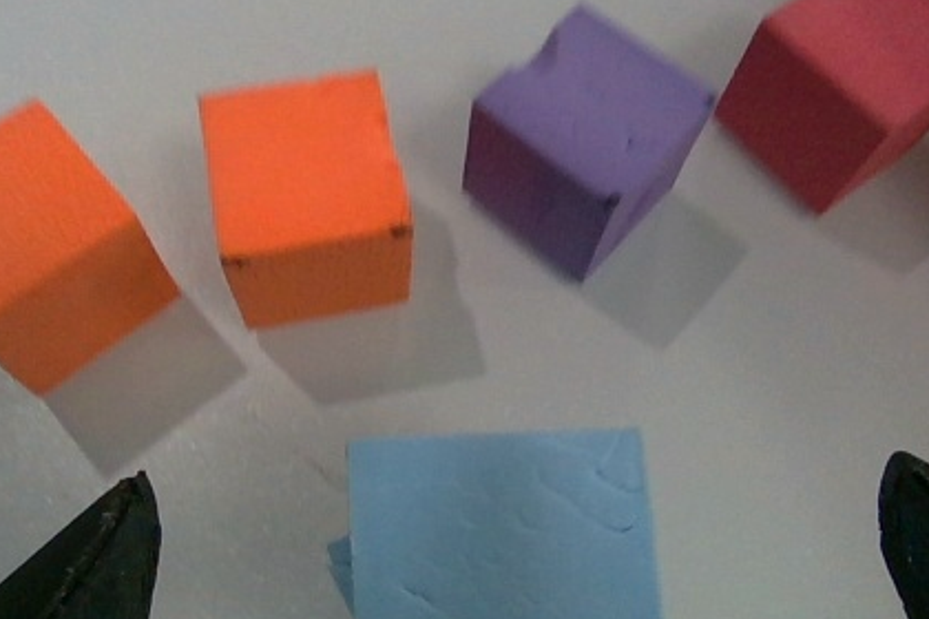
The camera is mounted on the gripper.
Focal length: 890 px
distance from fingertips to the blue block near x=507, y=609 (inches) = 3.0
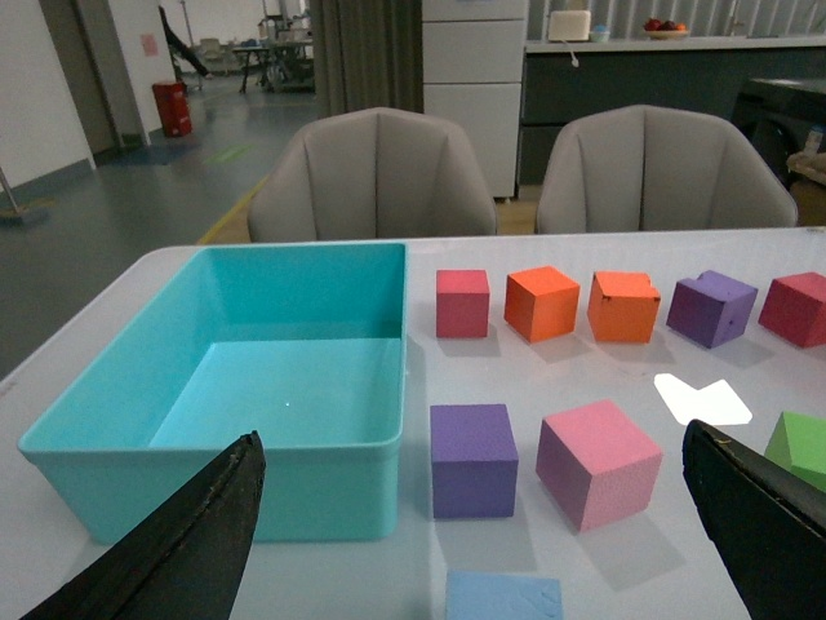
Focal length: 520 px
distance from fingertips to the blue block near x=478, y=594 (inches) = 8.2
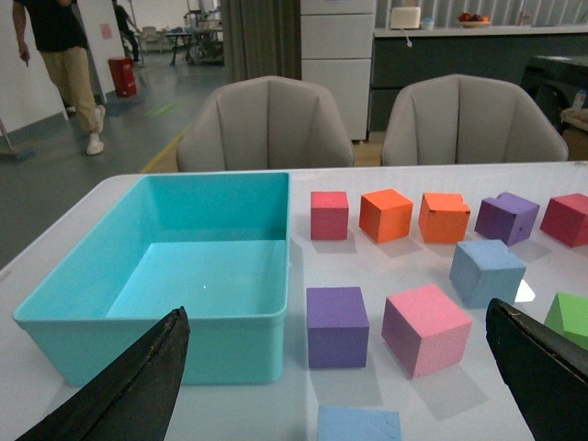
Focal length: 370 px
distance from fingertips to the blue block near x=340, y=423 (inches) = 8.2
